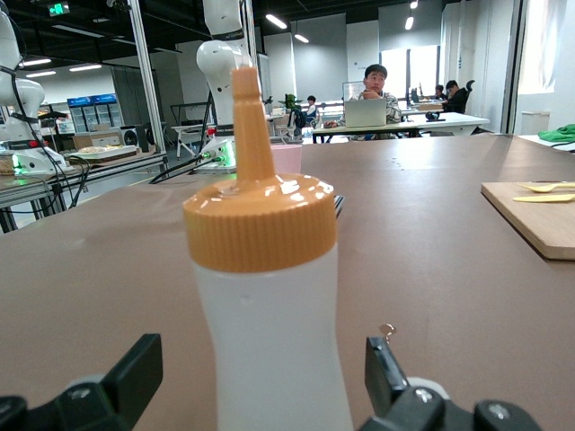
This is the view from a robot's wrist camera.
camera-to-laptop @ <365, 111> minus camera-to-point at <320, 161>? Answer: 150.4 centimeters.
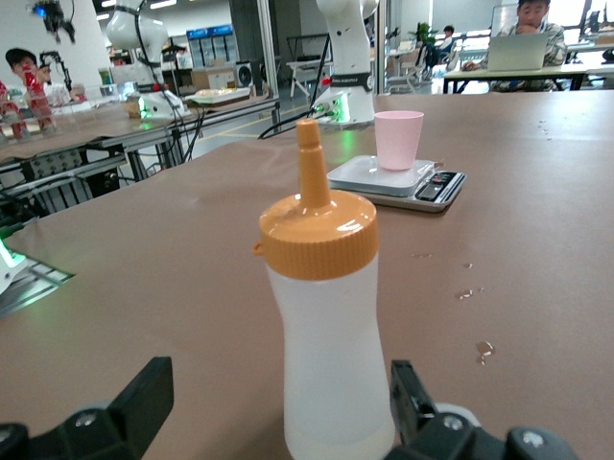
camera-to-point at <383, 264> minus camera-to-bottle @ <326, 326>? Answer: 25.7 centimeters.
